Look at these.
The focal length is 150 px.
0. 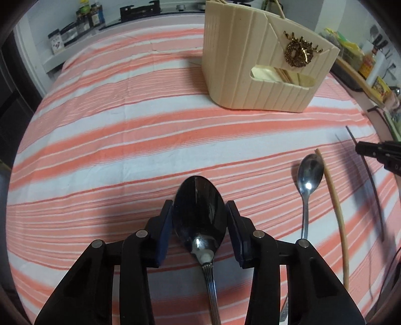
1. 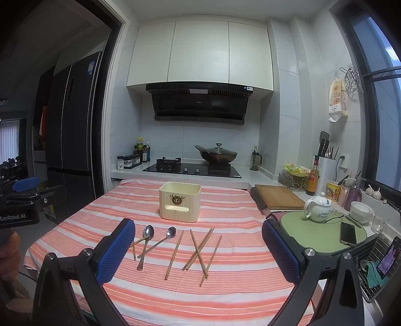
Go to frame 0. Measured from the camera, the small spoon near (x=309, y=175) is thirteen centimetres away.
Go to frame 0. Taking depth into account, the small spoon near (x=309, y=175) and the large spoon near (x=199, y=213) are twelve centimetres apart.
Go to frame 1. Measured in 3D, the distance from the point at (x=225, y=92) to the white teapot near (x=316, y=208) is one hundred ten centimetres.
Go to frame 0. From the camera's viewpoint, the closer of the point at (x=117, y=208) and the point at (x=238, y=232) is the point at (x=238, y=232).
